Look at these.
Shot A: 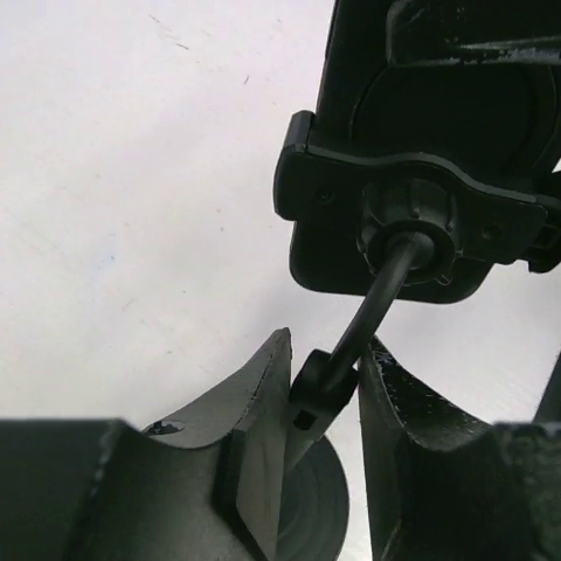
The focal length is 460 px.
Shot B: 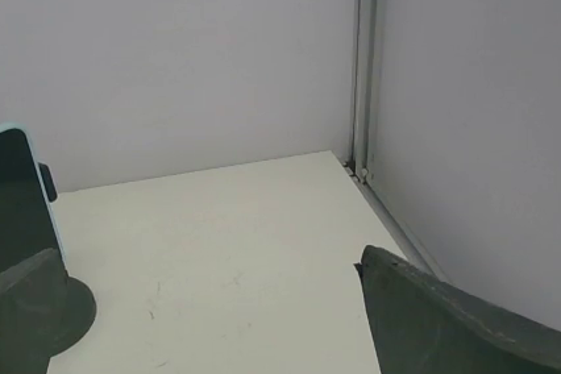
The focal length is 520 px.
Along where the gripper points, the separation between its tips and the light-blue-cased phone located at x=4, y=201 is 183 mm.
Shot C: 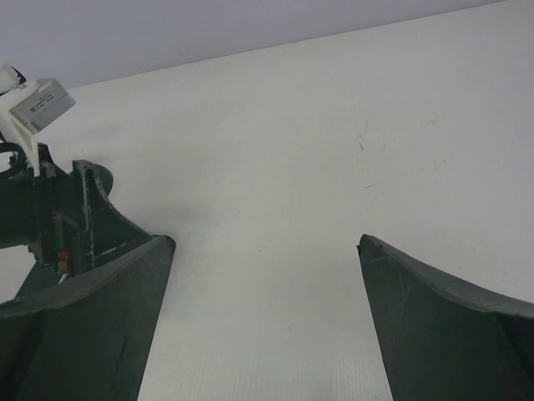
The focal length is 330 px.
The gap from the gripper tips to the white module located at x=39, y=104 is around 210 mm.
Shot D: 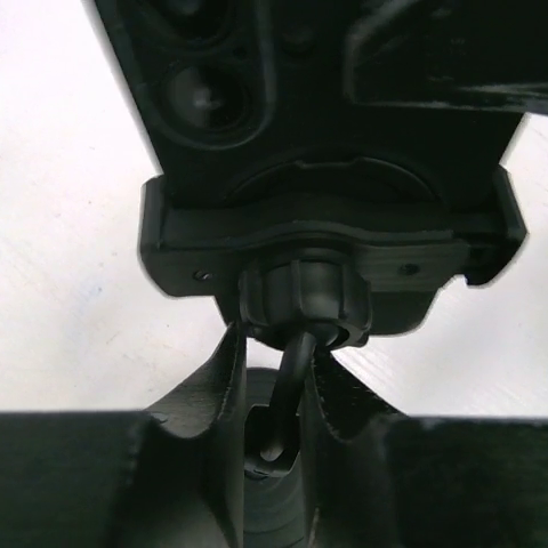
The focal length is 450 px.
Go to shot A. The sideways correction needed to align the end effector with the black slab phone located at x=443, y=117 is 32 mm right.
